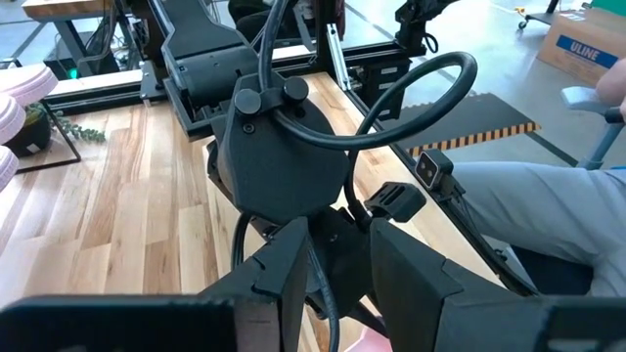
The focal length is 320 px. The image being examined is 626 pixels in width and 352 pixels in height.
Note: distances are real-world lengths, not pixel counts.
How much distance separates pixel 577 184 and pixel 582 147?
1720mm

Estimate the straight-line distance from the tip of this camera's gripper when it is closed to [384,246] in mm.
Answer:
25

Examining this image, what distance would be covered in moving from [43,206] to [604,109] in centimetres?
116.9

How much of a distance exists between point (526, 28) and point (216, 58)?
452.9 centimetres

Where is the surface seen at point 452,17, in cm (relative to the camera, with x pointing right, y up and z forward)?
(173.0, 204.0, 395.7)

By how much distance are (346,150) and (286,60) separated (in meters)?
0.712

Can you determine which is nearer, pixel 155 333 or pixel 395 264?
pixel 155 333

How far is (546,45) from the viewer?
298.0cm

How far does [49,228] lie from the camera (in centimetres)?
44.4

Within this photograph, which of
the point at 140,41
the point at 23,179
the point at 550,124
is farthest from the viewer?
the point at 550,124

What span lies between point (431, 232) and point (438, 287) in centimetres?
39.5

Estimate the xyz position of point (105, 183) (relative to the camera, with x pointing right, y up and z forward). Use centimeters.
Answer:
(-34.1, -0.7, 51.1)

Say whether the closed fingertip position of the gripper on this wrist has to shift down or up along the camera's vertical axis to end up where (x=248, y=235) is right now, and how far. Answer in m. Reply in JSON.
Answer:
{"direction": "down", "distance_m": 0.057}

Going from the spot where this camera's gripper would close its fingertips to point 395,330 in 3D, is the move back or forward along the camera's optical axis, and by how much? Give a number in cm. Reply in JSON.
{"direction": "back", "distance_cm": 2.8}

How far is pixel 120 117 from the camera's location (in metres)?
0.655

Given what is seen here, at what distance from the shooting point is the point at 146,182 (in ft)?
1.669

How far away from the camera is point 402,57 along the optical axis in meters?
0.833

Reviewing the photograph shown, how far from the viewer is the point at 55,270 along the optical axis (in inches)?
15.53

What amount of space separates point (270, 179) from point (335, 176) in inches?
1.35

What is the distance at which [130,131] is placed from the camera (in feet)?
2.028

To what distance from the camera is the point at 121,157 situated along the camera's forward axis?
55.7 centimetres

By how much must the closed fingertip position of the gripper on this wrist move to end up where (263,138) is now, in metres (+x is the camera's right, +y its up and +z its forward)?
(-0.037, 0.040, 0.054)

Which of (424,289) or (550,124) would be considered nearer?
(424,289)

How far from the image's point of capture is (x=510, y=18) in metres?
3.902

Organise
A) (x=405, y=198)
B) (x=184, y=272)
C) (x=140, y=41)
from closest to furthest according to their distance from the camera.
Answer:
(x=405, y=198) < (x=184, y=272) < (x=140, y=41)

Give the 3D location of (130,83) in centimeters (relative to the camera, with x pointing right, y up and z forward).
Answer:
(-42.5, 22.0, 72.4)

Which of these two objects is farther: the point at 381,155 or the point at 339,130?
the point at 339,130
